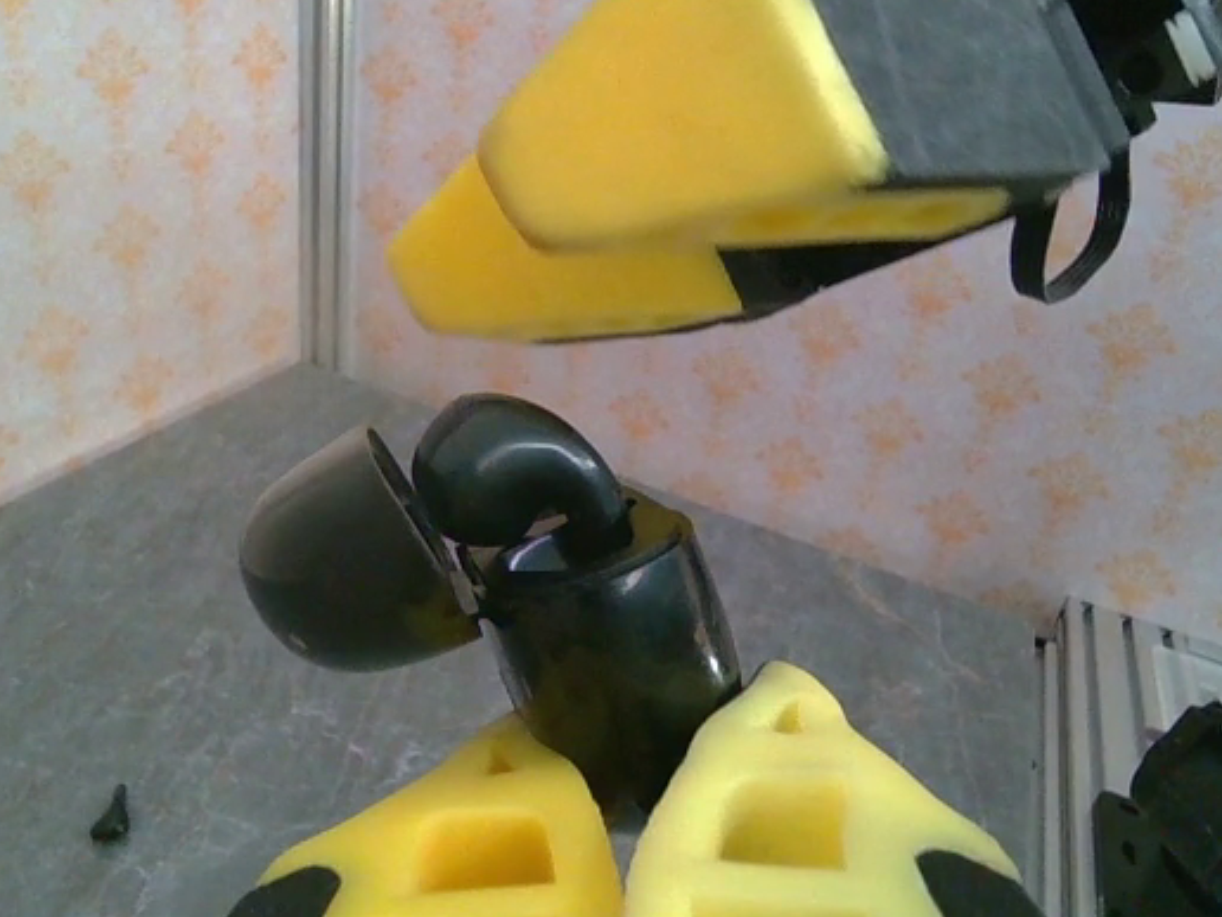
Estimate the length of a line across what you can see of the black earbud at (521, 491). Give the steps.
Actual span ≈ 1.5 cm
Endpoints: (518, 542), (527, 404)
Span in pixels = sqrt((527 - 518)^2 + (542 - 404)^2) = 138 px
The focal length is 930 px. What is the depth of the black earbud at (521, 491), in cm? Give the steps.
Distance = focal length * actual span / span in pixels = 930 * 1.5 / 138 = 10.1 cm
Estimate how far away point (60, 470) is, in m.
0.702
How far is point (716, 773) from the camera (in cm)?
8.0
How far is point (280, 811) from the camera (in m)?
0.474
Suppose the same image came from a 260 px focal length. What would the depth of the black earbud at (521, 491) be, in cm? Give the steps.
Distance = focal length * actual span / span in pixels = 260 * 1.5 / 138 = 2.8 cm
